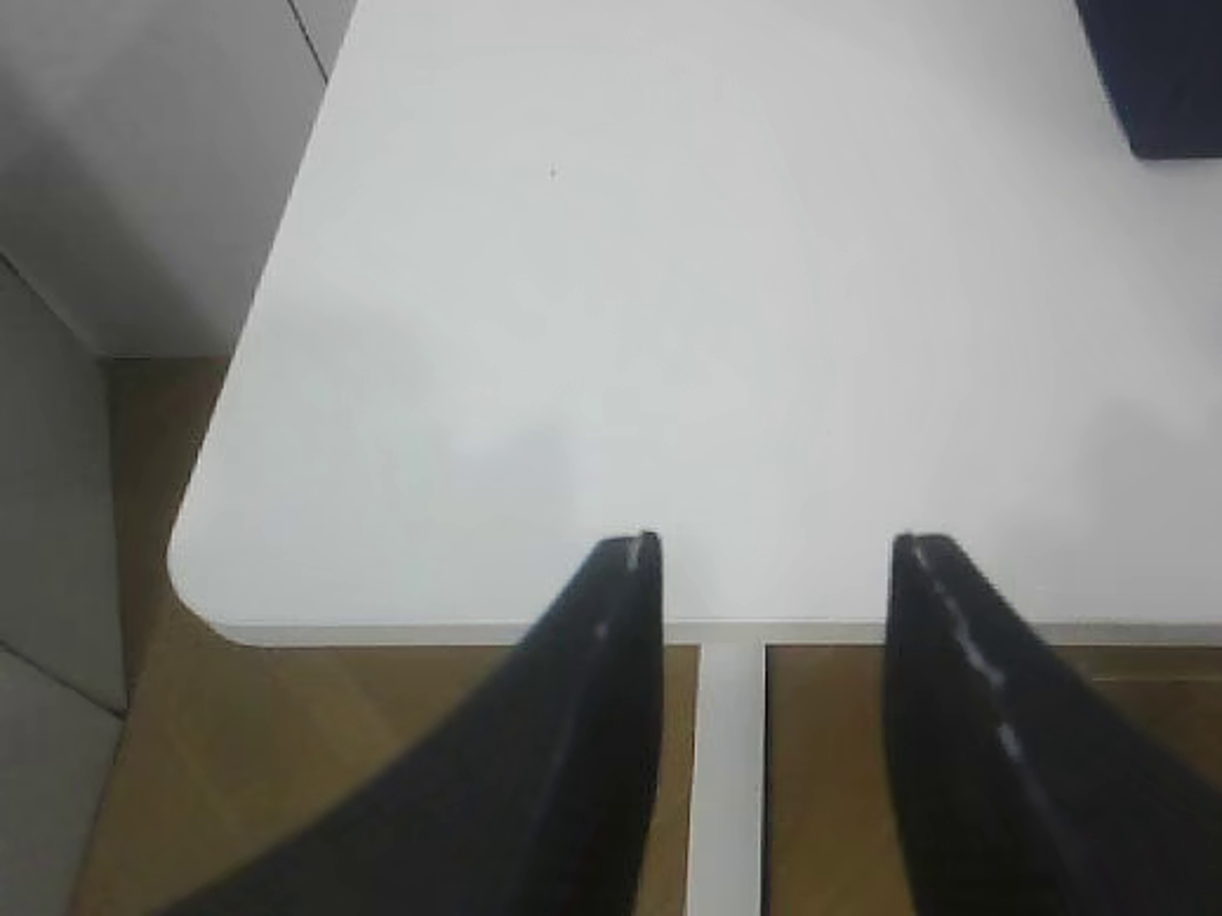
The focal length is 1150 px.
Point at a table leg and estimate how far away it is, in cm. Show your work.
Position in the image: (724, 775)
Edges: (693, 777), (762, 779)
Size in pixels = √((762 - 693)² + (779 - 777)²) = 69 px
Real size ≈ 5.8 cm
Depth = focal length × real size / size in pixels = 1150 × 5.8 / 69 = 96.7 cm
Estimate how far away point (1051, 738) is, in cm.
8.0
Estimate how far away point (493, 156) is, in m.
0.43
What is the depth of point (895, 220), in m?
0.40
